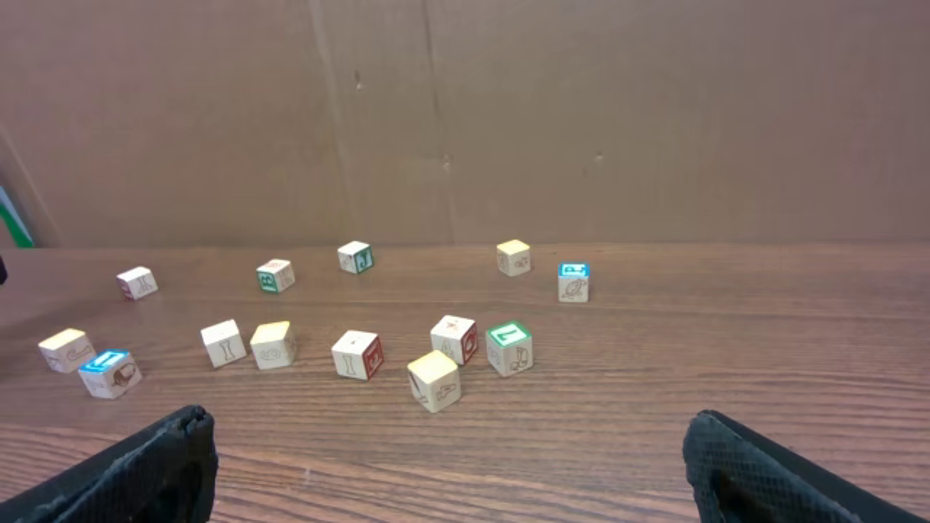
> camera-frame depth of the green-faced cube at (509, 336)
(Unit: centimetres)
39.0
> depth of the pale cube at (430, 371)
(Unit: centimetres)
36.1
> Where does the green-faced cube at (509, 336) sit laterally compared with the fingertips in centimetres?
right by 3.8
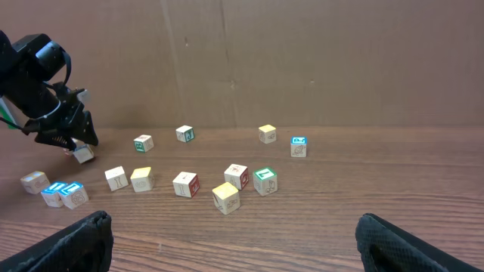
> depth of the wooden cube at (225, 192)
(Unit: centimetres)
36.3
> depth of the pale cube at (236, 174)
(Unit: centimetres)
40.4
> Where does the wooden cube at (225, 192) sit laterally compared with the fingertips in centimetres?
left by 2.2
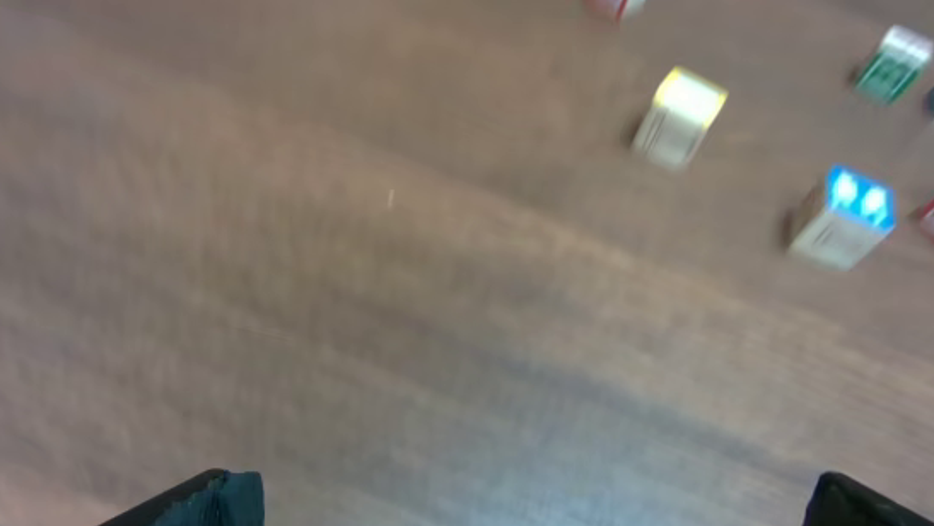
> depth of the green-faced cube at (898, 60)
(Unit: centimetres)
35.5
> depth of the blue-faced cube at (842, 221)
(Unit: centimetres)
24.1
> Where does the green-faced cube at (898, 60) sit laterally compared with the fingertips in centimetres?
right by 25.0
